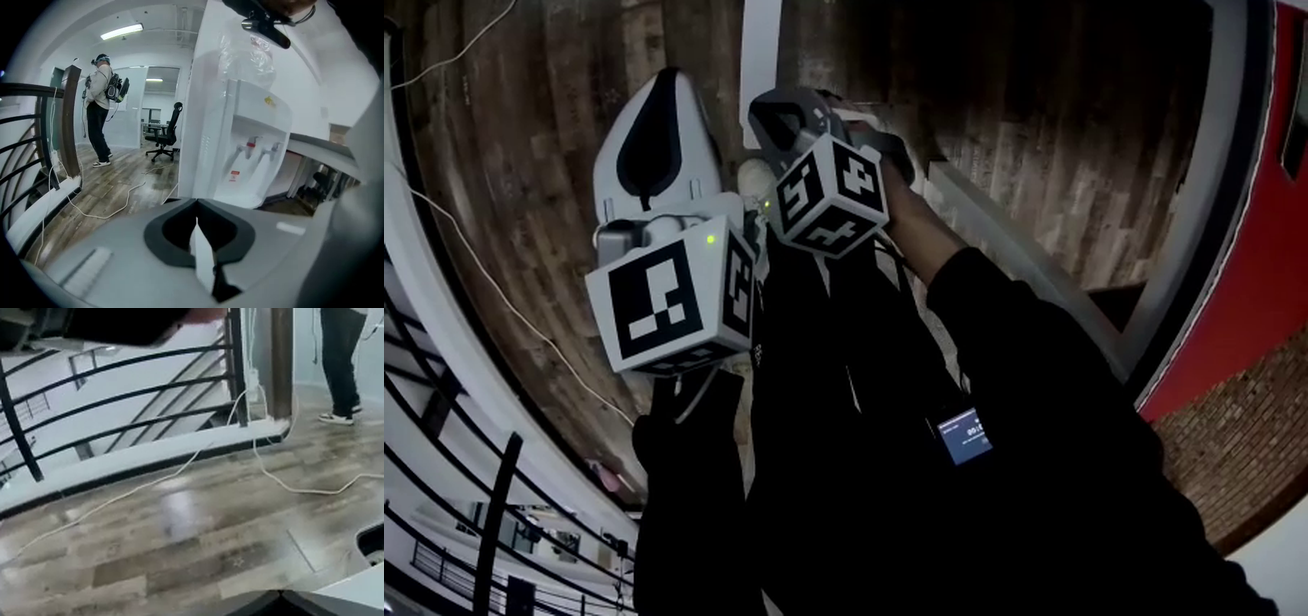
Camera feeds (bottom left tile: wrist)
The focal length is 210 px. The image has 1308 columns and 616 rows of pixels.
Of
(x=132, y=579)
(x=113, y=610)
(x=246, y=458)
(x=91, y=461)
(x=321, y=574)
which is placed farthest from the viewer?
(x=91, y=461)

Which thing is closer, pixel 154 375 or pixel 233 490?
pixel 233 490

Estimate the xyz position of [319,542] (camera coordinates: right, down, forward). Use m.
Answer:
(0.403, 0.267, 0.561)

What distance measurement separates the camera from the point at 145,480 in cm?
127.6

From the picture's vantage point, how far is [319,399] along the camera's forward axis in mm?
2233

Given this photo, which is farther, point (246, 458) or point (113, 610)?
point (246, 458)

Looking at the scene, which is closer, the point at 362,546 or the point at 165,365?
the point at 362,546

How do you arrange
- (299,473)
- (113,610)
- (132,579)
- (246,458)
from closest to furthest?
(113,610) < (132,579) < (299,473) < (246,458)

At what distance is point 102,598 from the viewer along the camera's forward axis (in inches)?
25.27

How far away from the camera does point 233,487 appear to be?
3.208ft

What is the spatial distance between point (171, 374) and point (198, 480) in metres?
1.834

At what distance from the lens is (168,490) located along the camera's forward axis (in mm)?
1111

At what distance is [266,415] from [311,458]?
533 mm

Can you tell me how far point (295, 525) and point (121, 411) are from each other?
2.614 meters

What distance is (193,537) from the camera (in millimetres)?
772

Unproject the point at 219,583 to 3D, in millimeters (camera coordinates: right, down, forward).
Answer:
(60, 357, 565)

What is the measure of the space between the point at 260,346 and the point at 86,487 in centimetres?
142.0

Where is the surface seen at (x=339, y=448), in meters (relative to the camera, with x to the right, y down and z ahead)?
(0.881, -0.105, 1.066)

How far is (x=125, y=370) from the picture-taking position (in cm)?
242.5

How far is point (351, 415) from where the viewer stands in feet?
4.711

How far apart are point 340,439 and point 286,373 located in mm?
588

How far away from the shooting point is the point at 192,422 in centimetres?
291.3

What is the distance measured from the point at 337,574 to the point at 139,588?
0.624 meters
